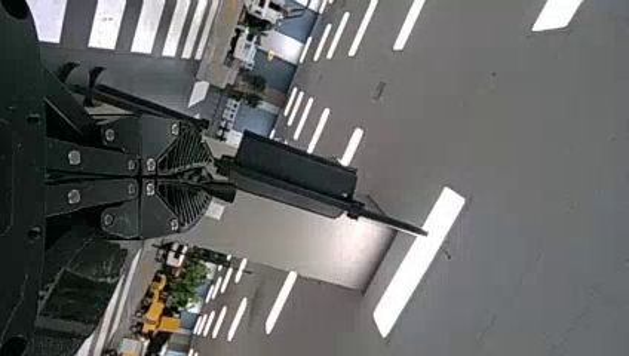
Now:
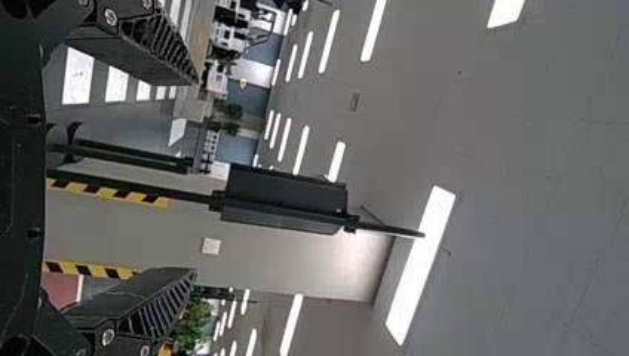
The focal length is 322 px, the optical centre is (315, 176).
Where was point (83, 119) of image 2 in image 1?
[107, 65]
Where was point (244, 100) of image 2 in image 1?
[269, 72]
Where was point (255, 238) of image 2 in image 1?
[259, 209]
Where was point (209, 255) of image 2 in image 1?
[211, 219]
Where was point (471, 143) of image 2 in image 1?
[491, 148]
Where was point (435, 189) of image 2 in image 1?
[445, 189]
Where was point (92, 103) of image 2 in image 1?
[117, 50]
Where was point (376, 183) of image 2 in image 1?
[387, 175]
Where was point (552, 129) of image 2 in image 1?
[581, 147]
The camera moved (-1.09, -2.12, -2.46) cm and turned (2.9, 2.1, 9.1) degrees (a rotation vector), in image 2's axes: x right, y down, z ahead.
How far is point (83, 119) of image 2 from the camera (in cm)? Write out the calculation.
In image 1: (107, 65)
Lens distortion: small
Without the rotation = (107, 65) rotated by (-2.9, -2.1, -9.1) degrees = (79, 116)
Parallax in x = 79 − 83 = -4 px, too small to triangulate
Estimated depth ≈ 239.0 cm
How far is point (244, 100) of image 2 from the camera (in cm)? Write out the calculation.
In image 1: (269, 72)
Lens distortion: small
Without the rotation = (269, 72) rotated by (-2.9, -2.1, -9.1) degrees = (243, 98)
Parallax in y = 98 − 100 = -2 px, too small to triangulate
Estimated depth ≈ 928.6 cm
